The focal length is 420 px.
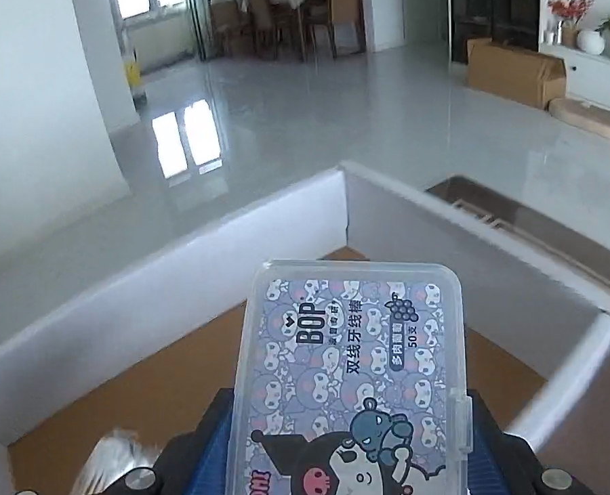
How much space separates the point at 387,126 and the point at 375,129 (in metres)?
0.079

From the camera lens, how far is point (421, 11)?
3.795 meters

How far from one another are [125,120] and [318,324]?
3.466 metres

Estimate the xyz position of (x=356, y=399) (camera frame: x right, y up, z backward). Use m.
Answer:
(0.012, -0.037, -0.097)

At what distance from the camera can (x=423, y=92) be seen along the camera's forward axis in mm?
2747

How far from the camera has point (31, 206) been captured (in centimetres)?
179.5

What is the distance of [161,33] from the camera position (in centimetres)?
430.1

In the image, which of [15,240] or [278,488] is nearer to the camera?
[278,488]

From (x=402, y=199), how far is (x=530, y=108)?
2.531 metres

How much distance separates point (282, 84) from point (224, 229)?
127.01 inches

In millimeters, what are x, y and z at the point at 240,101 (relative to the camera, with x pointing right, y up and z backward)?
(-515, 1146, -3108)

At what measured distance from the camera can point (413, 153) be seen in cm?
199.6

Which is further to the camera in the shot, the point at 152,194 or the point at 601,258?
the point at 152,194

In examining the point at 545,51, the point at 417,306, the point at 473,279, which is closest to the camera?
the point at 417,306

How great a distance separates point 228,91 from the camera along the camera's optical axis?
3.449 meters

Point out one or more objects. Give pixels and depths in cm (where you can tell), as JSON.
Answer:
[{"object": "box", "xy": [474, 238], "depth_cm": 31.6}, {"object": "clear plastic floss pick case", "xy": [348, 421]}]

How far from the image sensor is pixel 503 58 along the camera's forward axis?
7.569ft

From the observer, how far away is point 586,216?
1.405 meters
